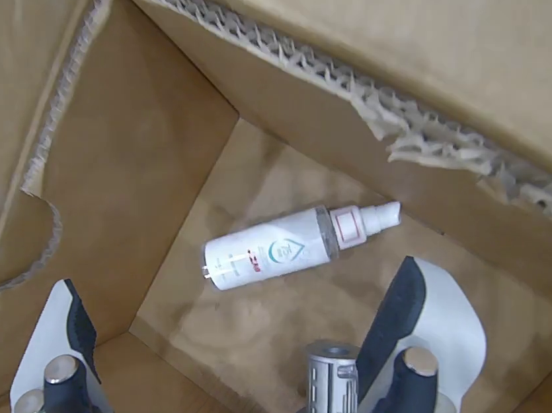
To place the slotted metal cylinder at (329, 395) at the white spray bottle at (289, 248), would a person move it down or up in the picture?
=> Up
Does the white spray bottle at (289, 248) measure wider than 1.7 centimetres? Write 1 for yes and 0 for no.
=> 1
